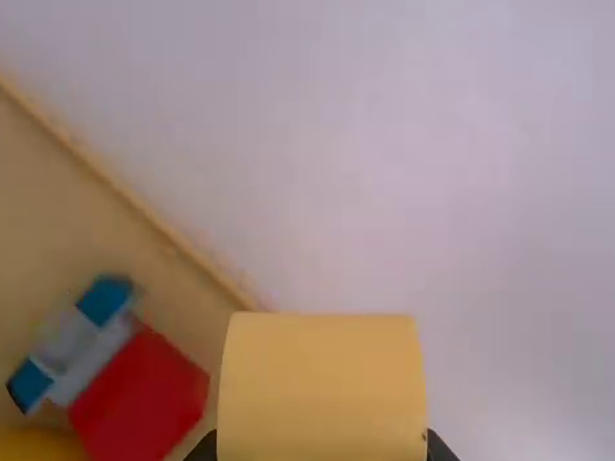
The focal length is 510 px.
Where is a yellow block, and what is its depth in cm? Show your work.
Location: (321, 429)
Endpoints: (218, 447), (425, 447)
Apparent size = 425 - 218 = 207 px
Real size ≈ 3.3 cm
Distance = focal length * real size / apparent size = 510 * 3.3 / 207 = 8.1 cm
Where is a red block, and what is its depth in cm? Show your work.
Location: (145, 400)
Endpoints: (100, 373), (177, 443)
Apparent size = sqrt((177 - 100)^2 + (443 - 373)^2) = 104 px
Real size ≈ 3.1 cm
Distance = focal length * real size / apparent size = 510 * 3.1 / 104 = 15.2 cm
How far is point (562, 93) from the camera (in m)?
0.178
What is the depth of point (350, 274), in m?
0.179
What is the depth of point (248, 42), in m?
0.161
